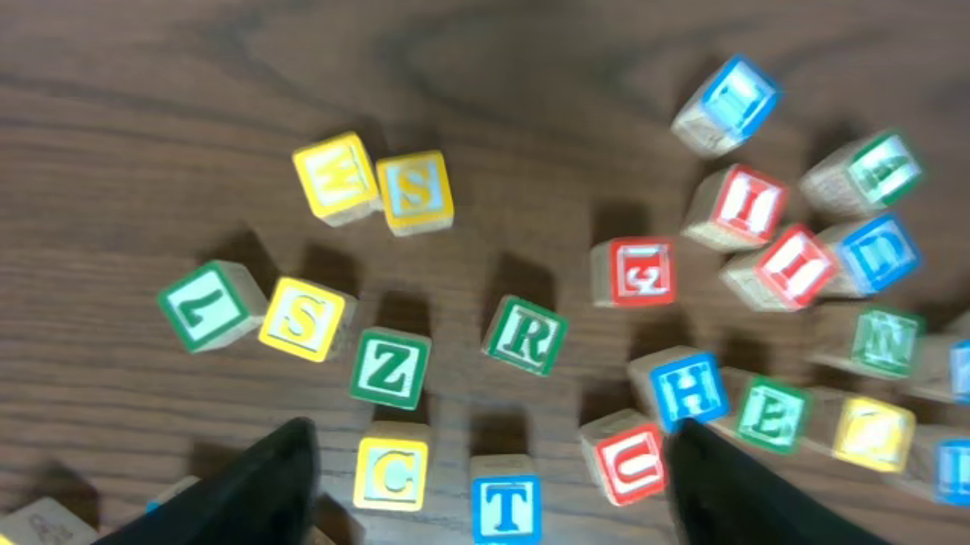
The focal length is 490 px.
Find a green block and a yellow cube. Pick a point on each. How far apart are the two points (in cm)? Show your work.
Green block: pixel (391, 353), depth ≈ 21.5 cm
Yellow cube: pixel (876, 424), depth ≈ 22.9 cm
Offset across the image ≈ 22.8 cm
Depth offset = 22.9 - 21.5 = 1.4 cm
Total distance = √(offset across the image² + depth offset²) = √(22.8² + 1.4²) = 22.8 cm
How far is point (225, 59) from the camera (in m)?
0.247
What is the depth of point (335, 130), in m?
0.249
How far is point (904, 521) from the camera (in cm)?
26.1
